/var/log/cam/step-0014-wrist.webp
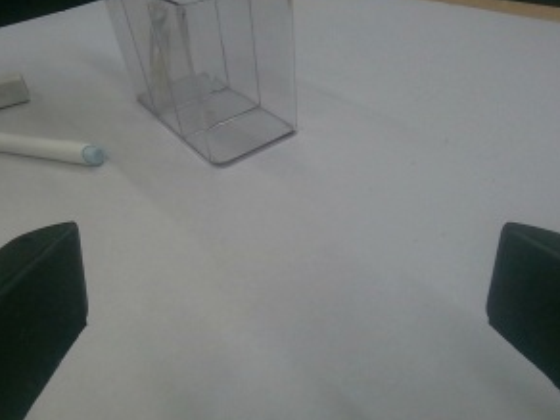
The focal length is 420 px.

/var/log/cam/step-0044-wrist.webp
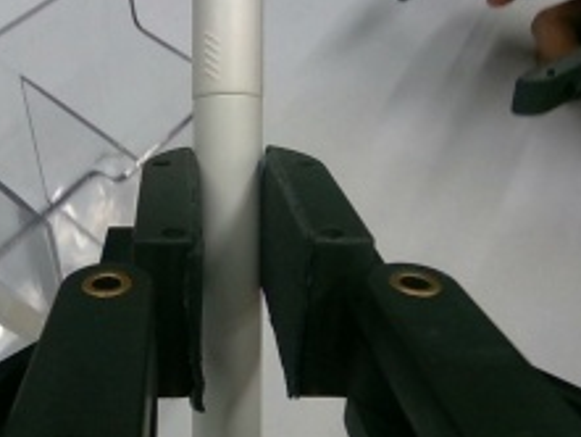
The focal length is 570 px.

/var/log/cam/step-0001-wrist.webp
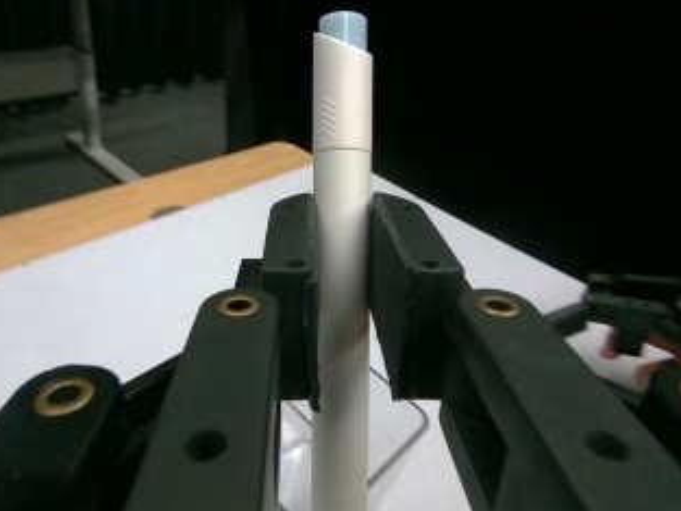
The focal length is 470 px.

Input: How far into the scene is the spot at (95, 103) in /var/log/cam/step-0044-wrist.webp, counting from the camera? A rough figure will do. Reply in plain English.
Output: Approximately 24 centimeters.
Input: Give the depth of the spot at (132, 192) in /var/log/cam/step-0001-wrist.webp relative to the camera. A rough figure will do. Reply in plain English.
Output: Roughly 50 centimeters.
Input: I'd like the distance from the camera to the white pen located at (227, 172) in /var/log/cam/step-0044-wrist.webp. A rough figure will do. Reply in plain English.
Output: Its depth is about 9 centimeters.
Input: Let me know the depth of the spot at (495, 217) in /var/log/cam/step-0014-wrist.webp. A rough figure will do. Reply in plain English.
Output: It's roughly 19 centimeters from the lens.
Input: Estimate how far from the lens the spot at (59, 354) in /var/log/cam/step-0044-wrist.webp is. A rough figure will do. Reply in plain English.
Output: 6 centimeters or so.
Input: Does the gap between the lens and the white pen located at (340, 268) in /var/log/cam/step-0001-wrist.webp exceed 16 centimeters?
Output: No
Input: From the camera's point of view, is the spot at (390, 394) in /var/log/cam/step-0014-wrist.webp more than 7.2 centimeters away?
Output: Yes
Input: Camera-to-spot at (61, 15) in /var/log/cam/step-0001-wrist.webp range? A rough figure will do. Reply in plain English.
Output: I'd say 180 centimeters.
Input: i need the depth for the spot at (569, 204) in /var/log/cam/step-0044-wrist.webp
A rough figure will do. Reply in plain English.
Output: 33 centimeters.
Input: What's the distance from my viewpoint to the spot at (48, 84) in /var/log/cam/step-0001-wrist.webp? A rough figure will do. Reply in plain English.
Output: Looks like 156 centimeters.
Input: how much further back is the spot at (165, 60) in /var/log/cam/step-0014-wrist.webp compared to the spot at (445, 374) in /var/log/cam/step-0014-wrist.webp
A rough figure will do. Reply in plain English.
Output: Just about 8 centimeters.
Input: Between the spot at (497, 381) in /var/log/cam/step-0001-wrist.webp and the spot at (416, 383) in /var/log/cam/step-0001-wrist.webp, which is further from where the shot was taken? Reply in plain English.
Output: Probably the spot at (416, 383) in /var/log/cam/step-0001-wrist.webp.
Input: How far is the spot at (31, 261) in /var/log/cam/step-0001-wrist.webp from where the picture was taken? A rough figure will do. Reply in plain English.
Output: Looks like 36 centimeters.
